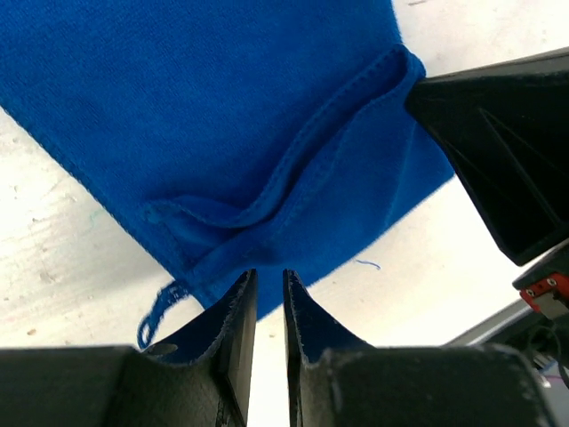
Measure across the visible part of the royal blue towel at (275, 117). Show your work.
Real span ≈ 14.5 cm
Edge pixels: (72, 173), (416, 80)
Apparent span = √((416 - 72)² + (173 - 80)²) = 356 px
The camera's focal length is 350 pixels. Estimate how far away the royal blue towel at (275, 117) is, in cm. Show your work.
Distance from the camera = focal length × real span / apparent span = 350 × 14.5 / 356 = 14.3 cm
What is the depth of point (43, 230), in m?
0.137
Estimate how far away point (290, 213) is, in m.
0.160
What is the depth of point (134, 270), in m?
0.160
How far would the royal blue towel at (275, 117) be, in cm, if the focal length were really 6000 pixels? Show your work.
Distance from the camera = focal length × real span / apparent span = 6000 × 14.5 / 356 = 244.4 cm
